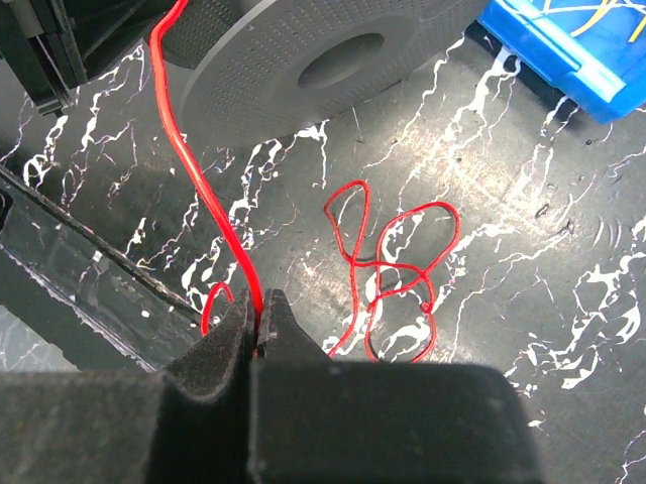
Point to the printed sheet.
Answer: This image doesn't seem to have a printed sheet in it.
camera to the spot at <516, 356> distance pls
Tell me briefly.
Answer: Depth: 0.353 m.
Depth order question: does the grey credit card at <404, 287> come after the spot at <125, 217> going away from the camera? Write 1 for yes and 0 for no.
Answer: No grey credit card in view, so I can't say.
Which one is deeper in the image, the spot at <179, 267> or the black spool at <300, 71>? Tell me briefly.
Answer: The spot at <179, 267> is the more distant one.
